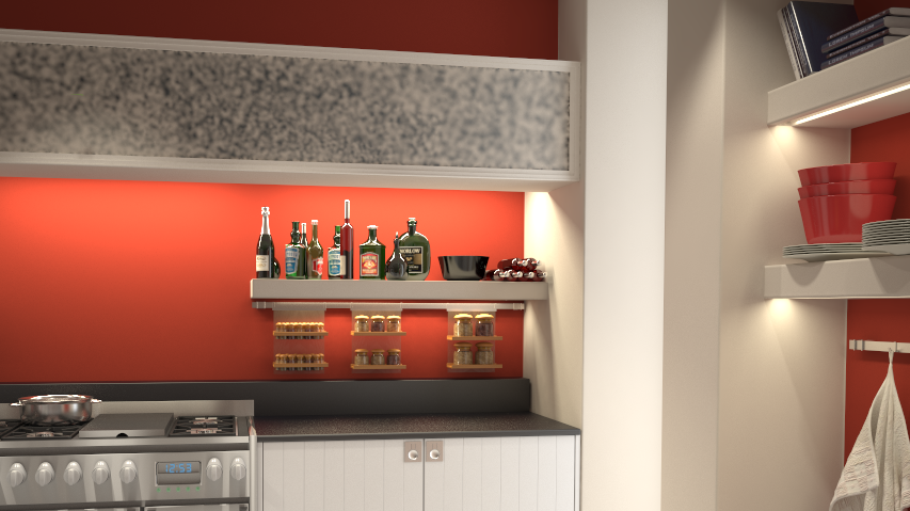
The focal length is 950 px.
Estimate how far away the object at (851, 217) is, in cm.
273.1
